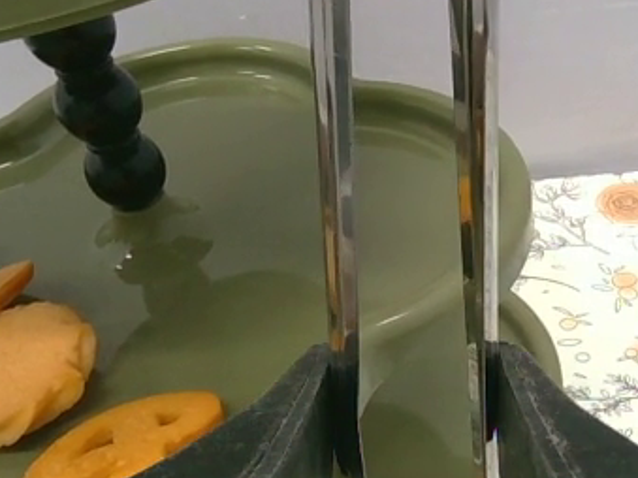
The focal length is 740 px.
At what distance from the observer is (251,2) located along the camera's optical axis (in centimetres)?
41.4

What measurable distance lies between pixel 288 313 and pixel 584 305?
0.686 feet

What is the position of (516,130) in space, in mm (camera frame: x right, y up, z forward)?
(121, 66, 443)

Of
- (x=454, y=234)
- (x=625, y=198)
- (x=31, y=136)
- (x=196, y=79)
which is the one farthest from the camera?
(x=625, y=198)

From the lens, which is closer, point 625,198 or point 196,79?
point 196,79

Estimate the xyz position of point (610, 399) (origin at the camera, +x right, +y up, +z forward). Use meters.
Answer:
(0.130, -0.072, 0.315)

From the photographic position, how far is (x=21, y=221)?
0.264 metres

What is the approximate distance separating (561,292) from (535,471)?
0.299m

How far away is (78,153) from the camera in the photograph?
0.979ft

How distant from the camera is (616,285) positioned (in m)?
0.365

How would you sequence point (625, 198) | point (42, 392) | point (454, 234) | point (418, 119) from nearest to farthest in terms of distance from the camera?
1. point (42, 392)
2. point (454, 234)
3. point (418, 119)
4. point (625, 198)

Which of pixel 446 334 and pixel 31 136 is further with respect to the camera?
pixel 31 136

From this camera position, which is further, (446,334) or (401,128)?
(401,128)

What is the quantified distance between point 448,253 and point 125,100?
100 mm

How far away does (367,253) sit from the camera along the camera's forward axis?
22.2cm

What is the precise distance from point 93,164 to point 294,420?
5.82 inches

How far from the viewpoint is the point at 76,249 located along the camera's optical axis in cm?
24.2

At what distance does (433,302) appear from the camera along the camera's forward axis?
0.630ft

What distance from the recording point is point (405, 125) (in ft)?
0.900

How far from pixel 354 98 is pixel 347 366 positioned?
0.172m

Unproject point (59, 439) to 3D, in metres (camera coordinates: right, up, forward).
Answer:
(-0.059, -0.046, 0.178)

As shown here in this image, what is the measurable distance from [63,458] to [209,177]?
0.122 meters

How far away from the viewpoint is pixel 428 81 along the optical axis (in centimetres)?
42.8
